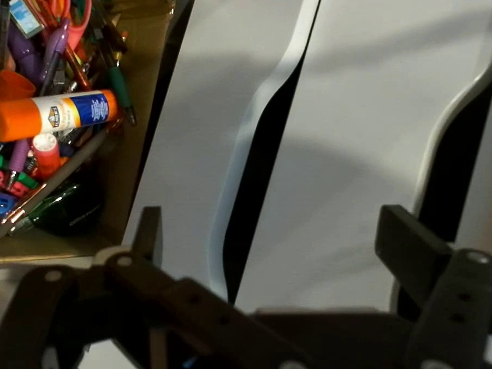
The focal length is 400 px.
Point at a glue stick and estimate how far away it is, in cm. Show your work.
Location: (22, 118)
Opposite edges: (50, 96), (54, 131)
Size in the image = sqrt((54 - 50)^2 + (131 - 96)^2) = 35 px
Real size: about 2.6 cm
Distance from the camera = focal length * real size / size in the image = 400 * 2.6 / 35 = 29.7 cm
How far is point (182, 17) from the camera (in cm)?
34.0
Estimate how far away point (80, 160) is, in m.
0.331
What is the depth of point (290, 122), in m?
0.250
